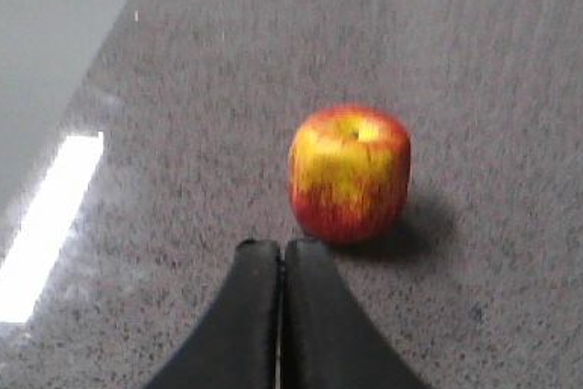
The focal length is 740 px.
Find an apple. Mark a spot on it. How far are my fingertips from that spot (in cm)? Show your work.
Where the fingertips would meet: pixel (283, 294), depth ≈ 12.0 cm
Apple: pixel (350, 147), depth ≈ 38.4 cm
Ahead = object depth − fingertip depth = 38.4 − 12.0 = 26.4 cm
Right of the fingertips ≈ 3.5 cm
Down from the fingertips ≈ -1.0 cm
Distance = √(ahead² + right² + down²) = √(26.4² + 3.5² + (-1.0)²) = 26.6 cm
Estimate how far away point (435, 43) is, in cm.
63.7
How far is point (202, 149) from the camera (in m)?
0.492
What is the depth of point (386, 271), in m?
0.400
